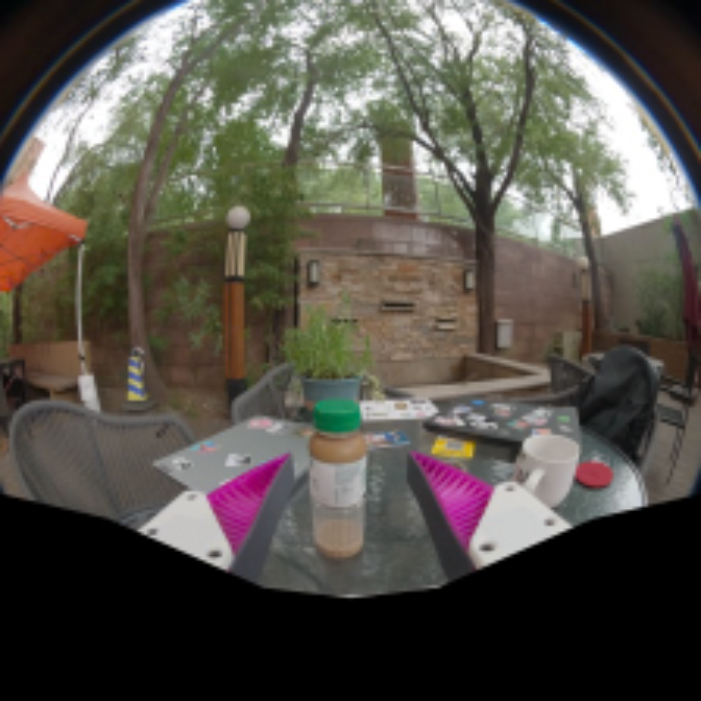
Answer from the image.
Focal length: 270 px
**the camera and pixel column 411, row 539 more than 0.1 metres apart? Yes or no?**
Yes.

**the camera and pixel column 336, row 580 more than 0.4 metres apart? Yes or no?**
No.

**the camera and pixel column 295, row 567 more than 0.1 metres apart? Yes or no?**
Yes.

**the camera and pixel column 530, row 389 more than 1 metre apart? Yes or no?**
Yes.

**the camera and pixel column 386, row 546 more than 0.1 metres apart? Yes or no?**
Yes.

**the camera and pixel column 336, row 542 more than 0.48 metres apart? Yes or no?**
No.

